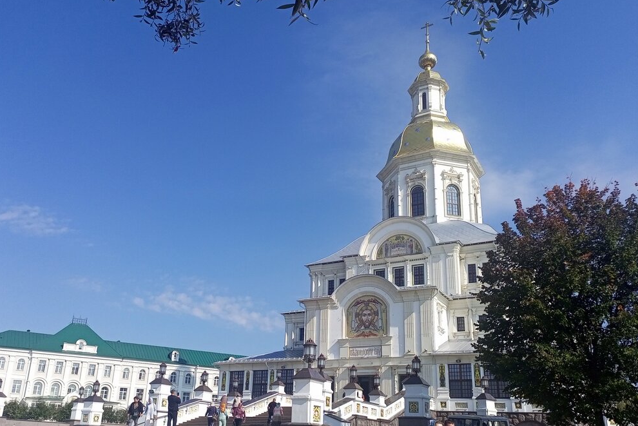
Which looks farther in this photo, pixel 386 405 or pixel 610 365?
pixel 386 405

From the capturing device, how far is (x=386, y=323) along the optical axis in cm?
3776

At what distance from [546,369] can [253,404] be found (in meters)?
15.0

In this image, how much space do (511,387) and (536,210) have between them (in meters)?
6.07

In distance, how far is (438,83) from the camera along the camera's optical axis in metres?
53.7

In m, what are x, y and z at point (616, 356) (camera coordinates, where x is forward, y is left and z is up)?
(17.08, -8.53, -4.11)

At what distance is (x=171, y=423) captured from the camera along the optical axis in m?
22.9

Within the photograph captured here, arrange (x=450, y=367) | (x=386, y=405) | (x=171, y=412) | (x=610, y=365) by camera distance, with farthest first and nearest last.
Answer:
(x=450, y=367) → (x=386, y=405) → (x=171, y=412) → (x=610, y=365)

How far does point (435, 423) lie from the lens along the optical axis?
8934 millimetres

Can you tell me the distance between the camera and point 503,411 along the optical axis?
1215 inches

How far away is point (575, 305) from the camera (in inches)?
722

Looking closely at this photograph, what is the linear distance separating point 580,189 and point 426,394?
29.8 ft

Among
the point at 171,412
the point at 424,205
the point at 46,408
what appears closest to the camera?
the point at 171,412

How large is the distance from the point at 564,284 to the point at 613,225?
272cm

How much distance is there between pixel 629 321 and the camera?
17.0 m

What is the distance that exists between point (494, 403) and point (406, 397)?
10.0m

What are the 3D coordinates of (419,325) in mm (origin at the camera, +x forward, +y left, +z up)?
(36345, -6214, -6924)

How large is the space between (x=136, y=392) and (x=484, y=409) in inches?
2250

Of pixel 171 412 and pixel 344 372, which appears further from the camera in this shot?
pixel 344 372

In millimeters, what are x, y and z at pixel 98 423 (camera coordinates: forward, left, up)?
(26568, 10138, -9686)

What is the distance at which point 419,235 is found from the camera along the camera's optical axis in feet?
134

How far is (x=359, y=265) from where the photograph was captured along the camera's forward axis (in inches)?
1672

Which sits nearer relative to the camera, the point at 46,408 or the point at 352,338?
the point at 352,338
